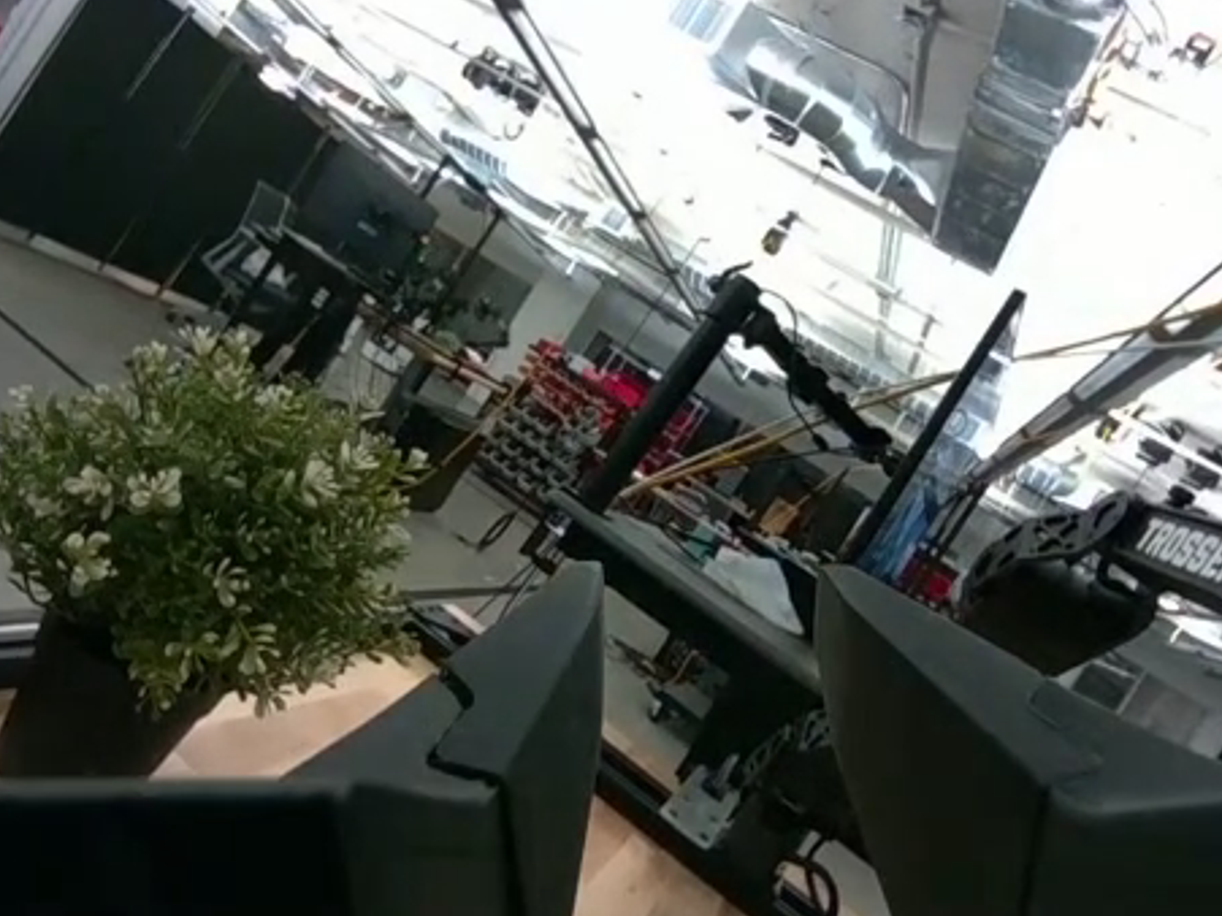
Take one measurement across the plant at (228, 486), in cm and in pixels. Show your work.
Actual span ≈ 13.7 cm
Endpoints: (117, 655), (297, 383)
Apparent span = √((297 - 117)² + (655 - 383)²) = 326 px
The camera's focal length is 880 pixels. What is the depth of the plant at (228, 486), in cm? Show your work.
Distance = focal length × actual span / apparent span = 880 × 13.7 / 326 = 37.0 cm
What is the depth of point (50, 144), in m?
3.841
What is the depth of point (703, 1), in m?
3.465
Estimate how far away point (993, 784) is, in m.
0.064
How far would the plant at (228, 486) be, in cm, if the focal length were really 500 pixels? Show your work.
Distance = focal length × actual span / apparent span = 500 × 13.7 / 326 = 21.0 cm
